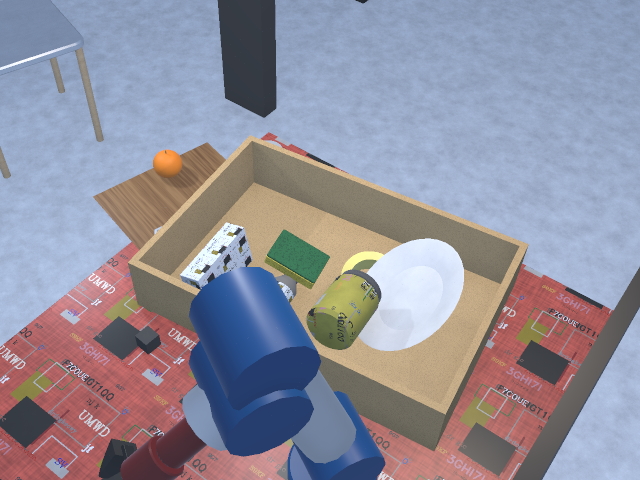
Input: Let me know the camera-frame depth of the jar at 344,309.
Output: Around 1.22 m.
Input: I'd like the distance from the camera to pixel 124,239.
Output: Around 2.68 m.
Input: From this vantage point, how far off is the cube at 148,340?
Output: Around 1.33 m.
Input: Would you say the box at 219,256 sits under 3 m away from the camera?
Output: Yep.
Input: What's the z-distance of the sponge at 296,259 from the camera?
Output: Around 1.40 m.
